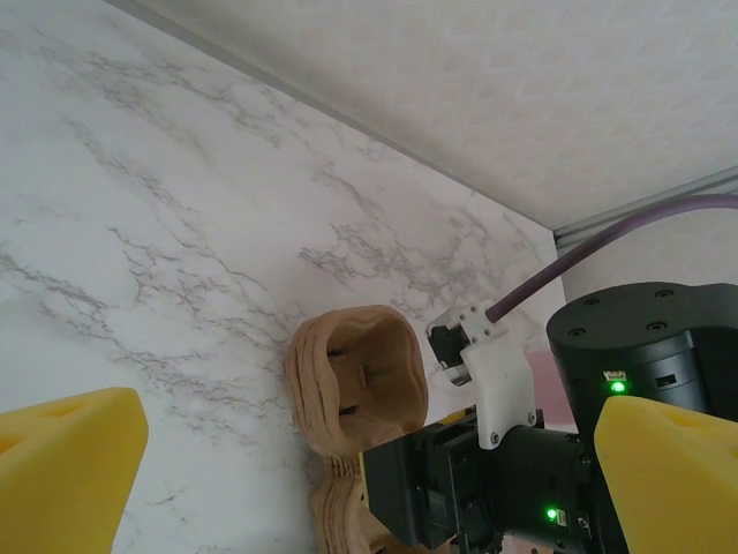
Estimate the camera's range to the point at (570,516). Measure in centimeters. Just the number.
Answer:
20
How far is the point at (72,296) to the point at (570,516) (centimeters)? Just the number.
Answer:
30
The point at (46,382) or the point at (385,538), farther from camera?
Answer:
point at (385,538)
